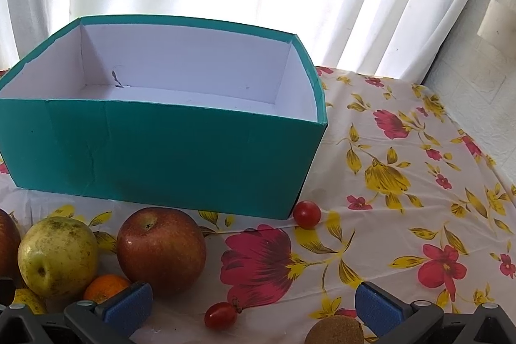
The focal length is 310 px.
1. Does a leftward nudge carry the red apple toward the centre or away from the centre of the image?
Away from the centre.
2. Where would you grab the red apple, its right or left side, to pull it out toward the nearest side edge of the image?
Left.
